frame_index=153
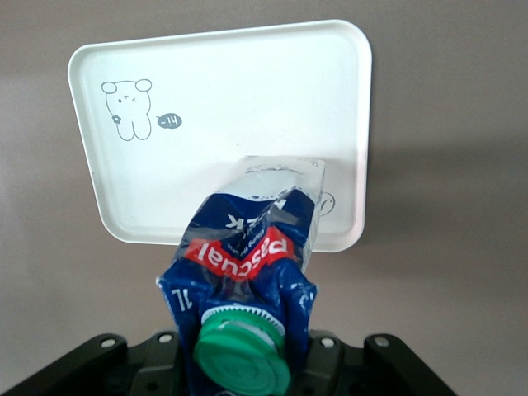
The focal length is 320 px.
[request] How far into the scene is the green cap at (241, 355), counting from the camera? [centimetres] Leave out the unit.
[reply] 10.6
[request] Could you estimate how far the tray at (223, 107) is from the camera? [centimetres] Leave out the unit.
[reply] 32.5
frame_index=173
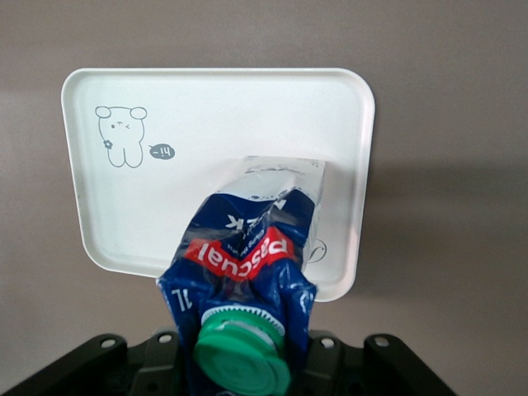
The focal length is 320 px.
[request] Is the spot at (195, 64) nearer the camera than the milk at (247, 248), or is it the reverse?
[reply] milk at (247, 248)
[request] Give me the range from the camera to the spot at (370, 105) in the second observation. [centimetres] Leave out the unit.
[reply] 27.2
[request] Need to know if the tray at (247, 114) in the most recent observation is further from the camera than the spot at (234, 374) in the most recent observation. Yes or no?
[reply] Yes.
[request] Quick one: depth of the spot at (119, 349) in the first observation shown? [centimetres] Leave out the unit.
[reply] 11.1
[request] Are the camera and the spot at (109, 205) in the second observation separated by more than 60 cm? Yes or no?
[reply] No.
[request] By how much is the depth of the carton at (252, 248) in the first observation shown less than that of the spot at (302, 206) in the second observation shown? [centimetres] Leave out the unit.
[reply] 3.2
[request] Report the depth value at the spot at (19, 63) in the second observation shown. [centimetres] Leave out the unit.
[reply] 34.0
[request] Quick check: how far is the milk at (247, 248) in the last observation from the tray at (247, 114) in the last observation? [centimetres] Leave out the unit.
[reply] 18.9
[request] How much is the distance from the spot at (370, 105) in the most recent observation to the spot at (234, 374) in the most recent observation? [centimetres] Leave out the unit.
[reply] 23.7
